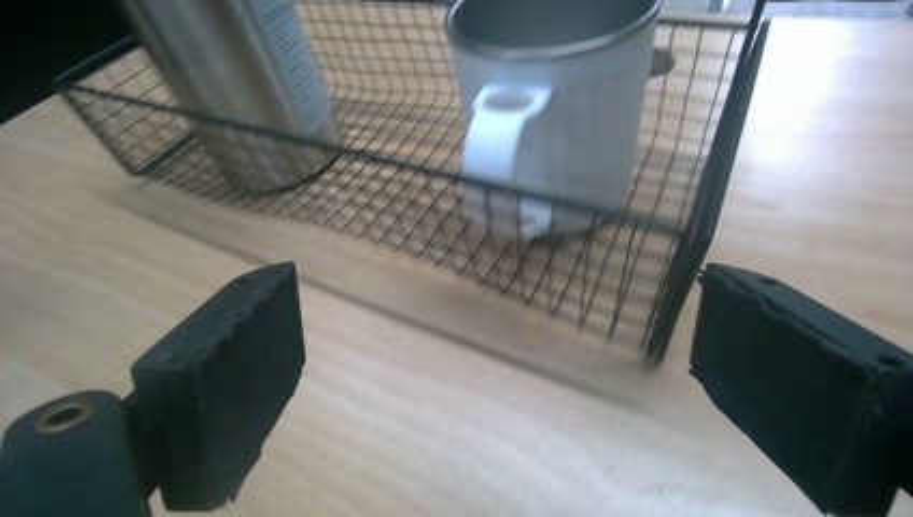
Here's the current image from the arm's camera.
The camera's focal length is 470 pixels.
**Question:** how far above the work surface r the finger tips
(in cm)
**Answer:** approx. 9.7 centimetres

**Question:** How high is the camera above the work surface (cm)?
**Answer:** approx. 18.6 centimetres

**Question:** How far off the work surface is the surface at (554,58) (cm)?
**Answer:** approx. 10.3 centimetres

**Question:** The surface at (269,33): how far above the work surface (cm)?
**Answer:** approx. 9.3 centimetres

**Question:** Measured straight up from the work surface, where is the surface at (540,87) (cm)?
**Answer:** approx. 9.4 centimetres

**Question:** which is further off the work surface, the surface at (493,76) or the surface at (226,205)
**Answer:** the surface at (493,76)

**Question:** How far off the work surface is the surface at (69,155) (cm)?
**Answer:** approx. 0.0 centimetres

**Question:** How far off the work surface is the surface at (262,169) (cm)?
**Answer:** approx. 2.2 centimetres

